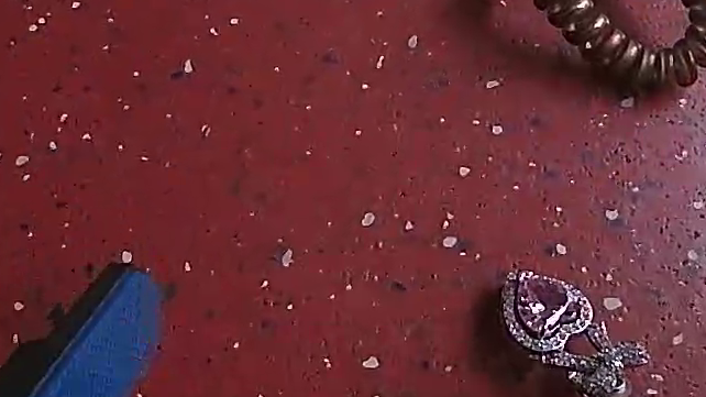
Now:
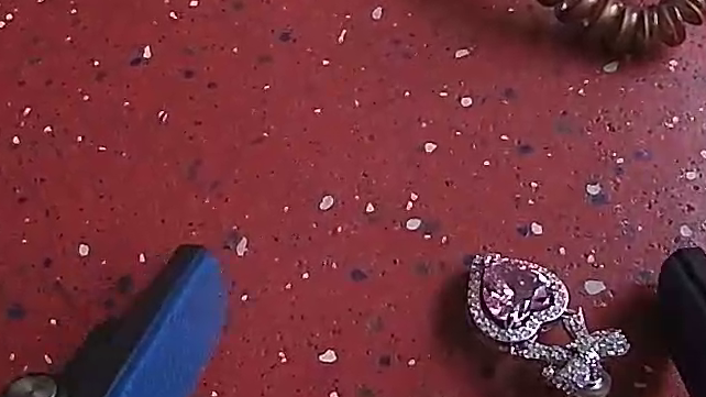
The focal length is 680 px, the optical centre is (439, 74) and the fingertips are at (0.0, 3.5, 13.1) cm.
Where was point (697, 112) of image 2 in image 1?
[704, 147]
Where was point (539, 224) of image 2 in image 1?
[563, 245]
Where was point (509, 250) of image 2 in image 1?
[538, 268]
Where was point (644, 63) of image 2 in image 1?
[657, 100]
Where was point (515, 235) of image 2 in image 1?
[542, 254]
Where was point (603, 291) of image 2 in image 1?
[620, 308]
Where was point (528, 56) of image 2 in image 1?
[553, 89]
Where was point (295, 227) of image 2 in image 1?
[338, 241]
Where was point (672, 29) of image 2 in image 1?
[685, 70]
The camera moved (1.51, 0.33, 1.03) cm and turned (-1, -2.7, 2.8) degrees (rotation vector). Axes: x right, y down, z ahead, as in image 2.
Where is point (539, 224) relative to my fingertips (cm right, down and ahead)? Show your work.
Same point in image 1: (563, 245)
Lens distortion: small
With the camera's turn undone = (563, 245) rotated by (1, 2.7, -2.8) degrees = (604, 227)
Disparity in x = 604 - 539 = 65 px
Pixels from centre = 604 - 439 = 165 px
Depth = (focal length * move right - pixels from centre * move ahead) / disparity = (680 * 1.51 - 165 * 1.03) / 65 = (1026.8 - 169.95) / 65 = 856.85 / 65 = 13.2 cm
Right of the camera = (x - centre x) * depth / focal length = (539 - 439) * 13.2 / 680 = 1.9 cm
Down from the camera = (y - centre y) * depth / focal length = (224 - 74) * 13.2 / 680 = 2.9 cm
From the fingertips = (right, down, depth) - fingertips = (1.9, 2.9, 13.2) - (0.0, 3.5, 13.1) = (1.9, -0.6, 0.1) cm
Between the fingers? maybe
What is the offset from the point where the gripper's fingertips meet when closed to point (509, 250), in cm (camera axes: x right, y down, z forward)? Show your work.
Same point in image 1: (538, 268)
Lens distortion: small
With the camera's turn undone = (538, 268) rotated by (1, 2.7, -2.8) degrees = (580, 251)
Disparity in x = 580 - 509 = 71 px
Pixels from centre = 580 - 439 = 141 px
Depth = (focal length * move right - pixels from centre * move ahead) / disparity = (680 * 1.51 - 141 * 1.03) / 71 = (1026.8 - 145.23) / 71 = 881.57 / 71 = 12.4 cm
Right of the camera = (x - centre x) * depth / focal length = (509 - 439) * 12.4 / 680 = 1.3 cm
Down from the camera = (y - centre y) * depth / focal length = (250 - 74) * 12.4 / 680 = 3.2 cm
From the fingertips = (right, down, depth) - fingertips = (1.3, 3.2, 12.4) - (0.0, 3.5, 13.1) = (1.3, -0.3, -0.7) cm
Between the fingers? yes
